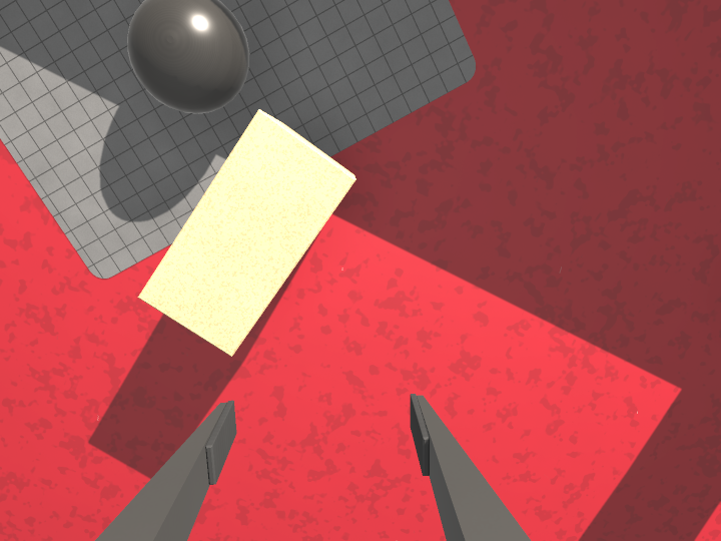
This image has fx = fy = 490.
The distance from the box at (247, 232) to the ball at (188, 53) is 10cm.
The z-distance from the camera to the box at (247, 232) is 25cm.
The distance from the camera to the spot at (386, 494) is 39cm.
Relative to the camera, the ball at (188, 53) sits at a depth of 25cm.
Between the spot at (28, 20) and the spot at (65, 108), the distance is 6cm.
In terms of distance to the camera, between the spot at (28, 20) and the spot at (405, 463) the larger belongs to the spot at (405, 463).
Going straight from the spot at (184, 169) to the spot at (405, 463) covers 27cm.
